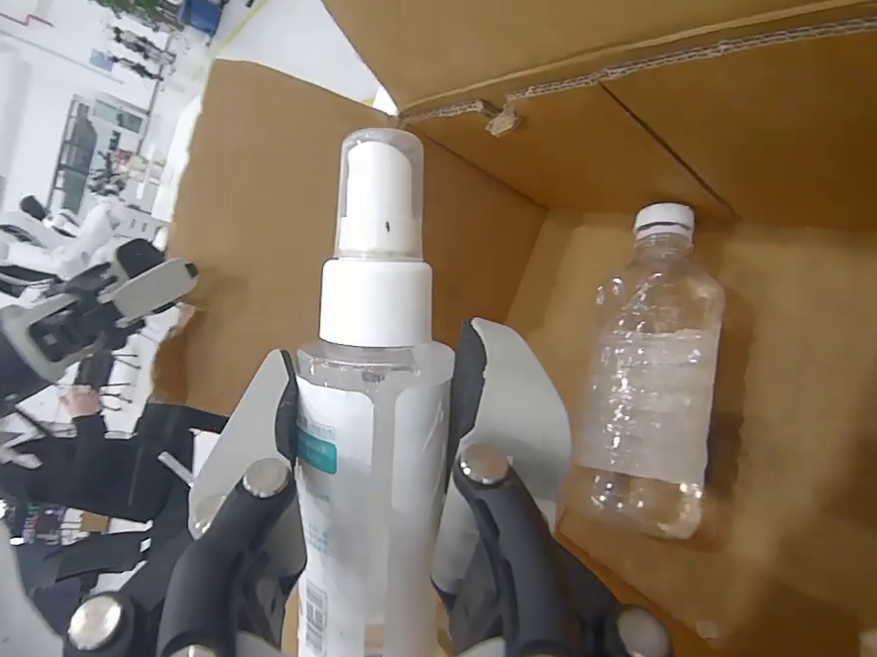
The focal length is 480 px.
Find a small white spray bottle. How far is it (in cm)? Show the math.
Location: (374, 382)
Endpoints: (299, 402), (447, 402)
Size in the image = 447 − 299 = 148 px
Actual size ≈ 3.4 cm
Distance from the camera = focal length × actual size / size in the image = 480 × 3.4 / 148 = 11.0 cm
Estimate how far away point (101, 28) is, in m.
5.804
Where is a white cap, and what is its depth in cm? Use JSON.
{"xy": [660, 218], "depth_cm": 26.4}
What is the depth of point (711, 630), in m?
0.232
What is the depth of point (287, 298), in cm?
31.6
